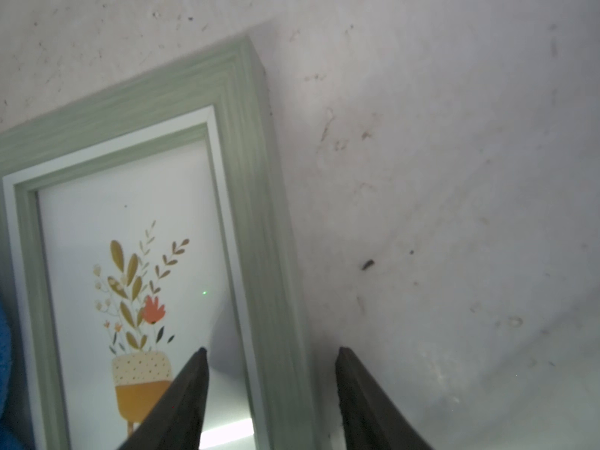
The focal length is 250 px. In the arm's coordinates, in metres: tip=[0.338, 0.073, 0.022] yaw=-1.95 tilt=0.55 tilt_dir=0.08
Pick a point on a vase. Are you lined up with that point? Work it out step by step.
Vase: at (143, 369)
Spot straight below the gripper: (271, 366)
Gap right in the image: about -0.061 m
Gap up in the image: about -0.012 m
Image right, in the arm's axes = (cos(yaw), sin(yaw)) = (cos(-1.95), sin(-1.95)) = (-0.370, -0.929)
Image up, in the arm's axes = (-sin(yaw), cos(yaw)) = (0.929, -0.370)
Move = gap right * image right + gap up * image up = -0.061 * (-0.370, -0.929) + (-0.012) * (0.929, -0.370) = (0.011, 0.061) m
Target = tip + move = (0.338, 0.073) + (0.011, 0.061) = (0.349, 0.134) m
Distance to move = sqrt(0.011^2 + 0.061^2) = 0.062 m
Lined up (within 0.02 m)? 0.062 >= 0.02, so no
